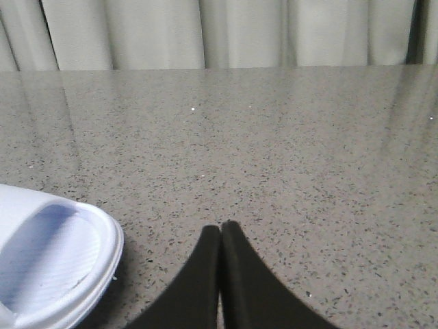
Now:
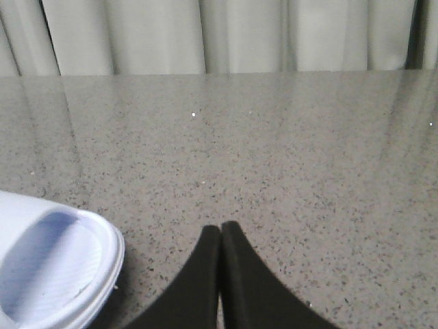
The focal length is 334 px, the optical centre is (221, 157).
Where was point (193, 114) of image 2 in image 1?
[192, 109]
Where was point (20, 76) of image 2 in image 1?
[19, 71]
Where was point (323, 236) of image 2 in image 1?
[323, 228]
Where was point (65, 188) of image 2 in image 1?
[64, 182]
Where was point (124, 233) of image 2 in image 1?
[123, 225]
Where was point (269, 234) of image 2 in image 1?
[269, 226]
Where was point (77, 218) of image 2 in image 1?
[76, 211]
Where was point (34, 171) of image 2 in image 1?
[33, 165]
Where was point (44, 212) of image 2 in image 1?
[43, 205]
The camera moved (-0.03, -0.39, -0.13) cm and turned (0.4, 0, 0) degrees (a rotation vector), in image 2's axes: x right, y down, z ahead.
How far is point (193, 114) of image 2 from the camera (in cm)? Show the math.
Match in image 1: (192, 109)
Lens distortion: small
Corrected for the turn = (192, 109) rotated by (-0.4, 0, 0) degrees = (192, 111)
Parallax in y = 111 - 114 = -3 px, too small to triangulate
Depth ≈ 42.7 cm
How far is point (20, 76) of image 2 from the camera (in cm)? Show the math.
Match in image 1: (19, 71)
Lens distortion: small
Corrected for the turn = (19, 71) rotated by (-0.4, 0, 0) degrees = (19, 73)
Parallax in y = 73 - 76 = -3 px, too small to triangulate
Depth ≈ 61.4 cm
